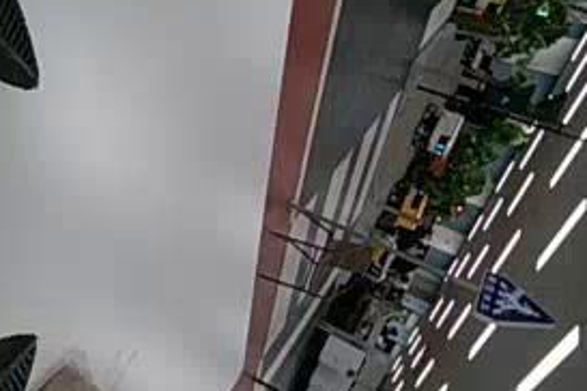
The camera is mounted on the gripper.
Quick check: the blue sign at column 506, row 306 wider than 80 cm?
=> No
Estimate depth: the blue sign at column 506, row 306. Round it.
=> 308 cm.
